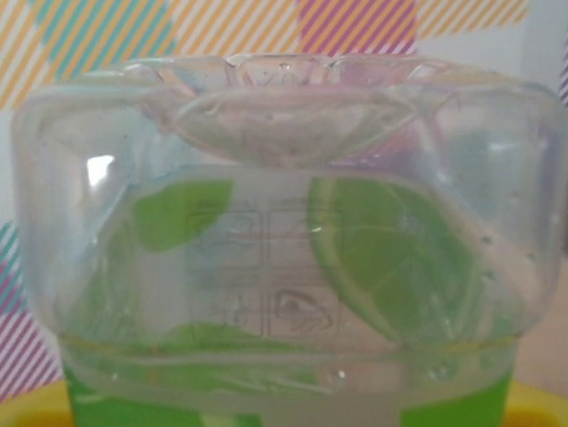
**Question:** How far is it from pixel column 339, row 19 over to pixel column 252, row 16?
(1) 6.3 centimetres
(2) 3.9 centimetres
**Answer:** (1) 6.3 centimetres

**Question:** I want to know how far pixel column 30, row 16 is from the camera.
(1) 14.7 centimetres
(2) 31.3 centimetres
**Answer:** (2) 31.3 centimetres

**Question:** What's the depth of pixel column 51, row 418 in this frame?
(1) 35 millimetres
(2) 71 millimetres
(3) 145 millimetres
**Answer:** (2) 71 millimetres

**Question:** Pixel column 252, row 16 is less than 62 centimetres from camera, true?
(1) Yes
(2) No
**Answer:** (1) Yes

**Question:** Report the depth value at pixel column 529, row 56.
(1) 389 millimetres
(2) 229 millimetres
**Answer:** (1) 389 millimetres

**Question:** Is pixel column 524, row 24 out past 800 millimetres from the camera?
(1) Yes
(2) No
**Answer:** (2) No

